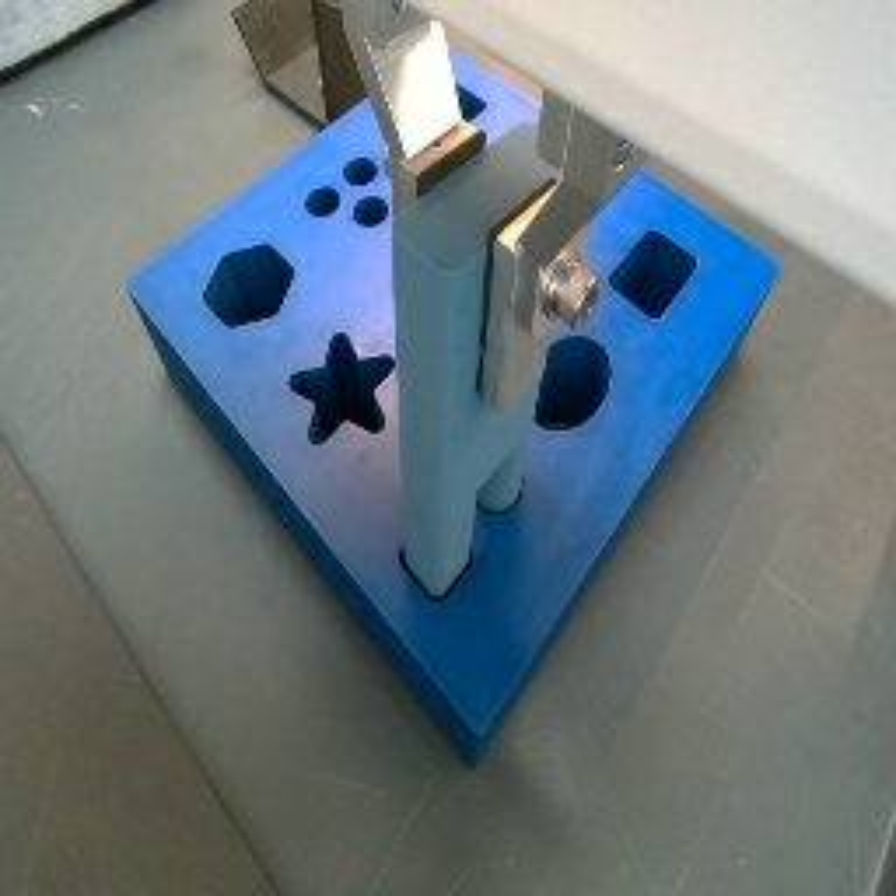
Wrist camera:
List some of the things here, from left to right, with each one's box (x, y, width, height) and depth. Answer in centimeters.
blue shape sorter block: [130, 105, 647, 658], 26.7 cm
brown metal bracket: [231, 0, 133, 126], 42.4 cm

